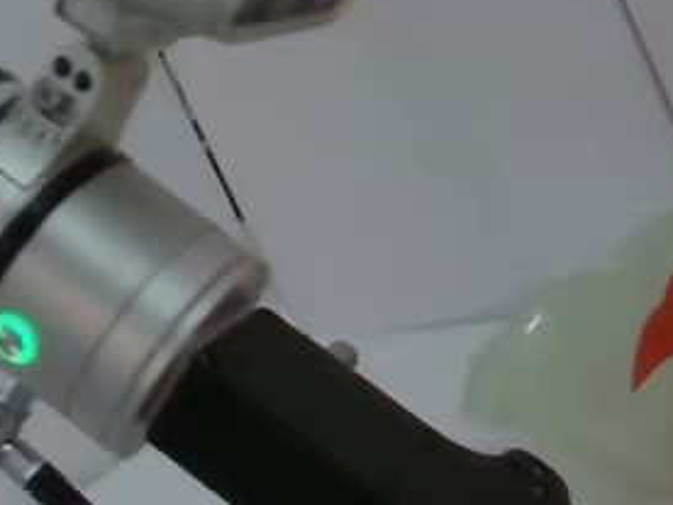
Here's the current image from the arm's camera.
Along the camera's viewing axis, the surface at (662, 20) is 67.3 cm out.
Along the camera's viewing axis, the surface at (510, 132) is 78.1 cm out.
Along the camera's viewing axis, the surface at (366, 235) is 91.4 cm out.
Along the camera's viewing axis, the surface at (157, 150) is 97.7 cm out.
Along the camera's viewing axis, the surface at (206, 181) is 99.2 cm out.
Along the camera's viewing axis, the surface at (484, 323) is 86.6 cm out.
